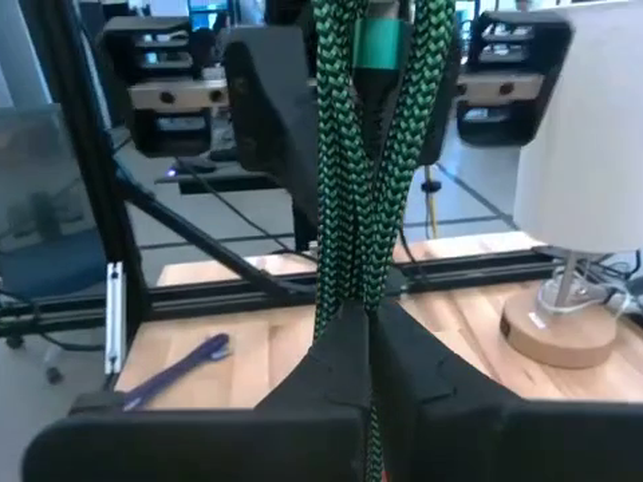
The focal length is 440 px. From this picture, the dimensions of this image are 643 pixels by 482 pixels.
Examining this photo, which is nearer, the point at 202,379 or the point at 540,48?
the point at 540,48

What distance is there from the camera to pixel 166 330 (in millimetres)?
657

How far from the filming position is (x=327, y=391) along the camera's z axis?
0.202 feet

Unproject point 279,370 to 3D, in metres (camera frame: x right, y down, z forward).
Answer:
(-0.055, 0.169, 0.567)

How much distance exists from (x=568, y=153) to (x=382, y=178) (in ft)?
1.427

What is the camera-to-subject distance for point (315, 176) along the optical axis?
132mm

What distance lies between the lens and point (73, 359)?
185.1 cm

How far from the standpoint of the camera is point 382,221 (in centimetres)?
9.6

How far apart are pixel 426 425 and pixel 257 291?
0.663 metres

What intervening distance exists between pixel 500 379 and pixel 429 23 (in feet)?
1.761

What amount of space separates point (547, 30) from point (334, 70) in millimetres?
132

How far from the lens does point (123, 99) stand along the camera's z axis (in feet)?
0.583

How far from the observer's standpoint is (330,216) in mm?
98

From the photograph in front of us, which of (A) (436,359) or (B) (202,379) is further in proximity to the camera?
(B) (202,379)

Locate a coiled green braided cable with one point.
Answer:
(362,162)

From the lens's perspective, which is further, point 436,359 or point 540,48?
point 540,48

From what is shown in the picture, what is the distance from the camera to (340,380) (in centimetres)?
6.5

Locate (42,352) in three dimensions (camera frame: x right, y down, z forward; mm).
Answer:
(-1229, 493, 1903)
